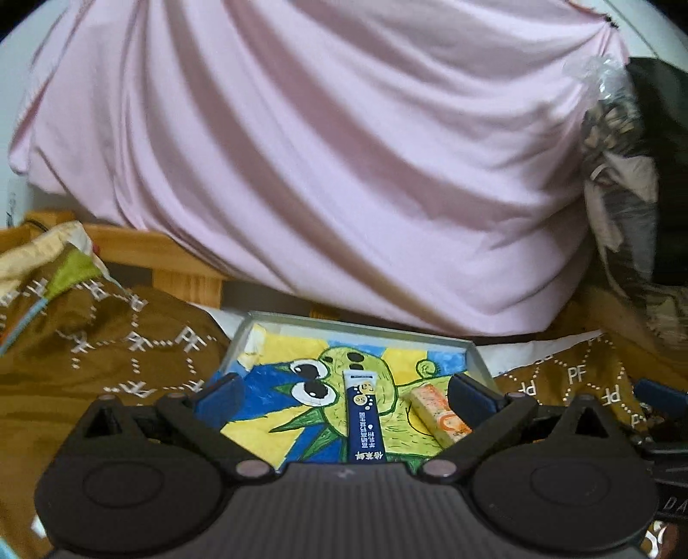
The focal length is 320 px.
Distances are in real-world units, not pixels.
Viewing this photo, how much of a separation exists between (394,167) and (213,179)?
0.860ft

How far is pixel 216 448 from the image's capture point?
65mm

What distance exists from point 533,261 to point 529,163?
192 mm

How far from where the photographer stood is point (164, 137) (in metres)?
0.377

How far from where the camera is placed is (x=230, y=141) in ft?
1.246

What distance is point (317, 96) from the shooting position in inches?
15.47

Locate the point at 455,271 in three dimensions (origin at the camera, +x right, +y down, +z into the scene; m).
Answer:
(0.175, -0.043, 0.491)

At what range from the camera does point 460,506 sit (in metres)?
0.046

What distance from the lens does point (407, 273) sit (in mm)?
455

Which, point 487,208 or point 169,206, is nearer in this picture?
point 169,206

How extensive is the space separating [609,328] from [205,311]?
73.0 cm

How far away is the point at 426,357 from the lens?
475 millimetres

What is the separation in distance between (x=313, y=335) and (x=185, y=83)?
1.444ft

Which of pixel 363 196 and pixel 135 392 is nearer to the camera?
pixel 135 392

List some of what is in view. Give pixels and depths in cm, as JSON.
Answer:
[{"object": "shallow grey tray", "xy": [475, 359], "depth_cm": 45.0}, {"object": "dark blue snack stick", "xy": [362, 415], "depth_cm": 34.9}, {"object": "orange snack stick", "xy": [439, 415], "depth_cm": 33.6}]

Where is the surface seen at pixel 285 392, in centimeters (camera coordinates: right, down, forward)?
(-7.4, 11.6, 37.5)

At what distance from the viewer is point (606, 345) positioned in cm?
36.9
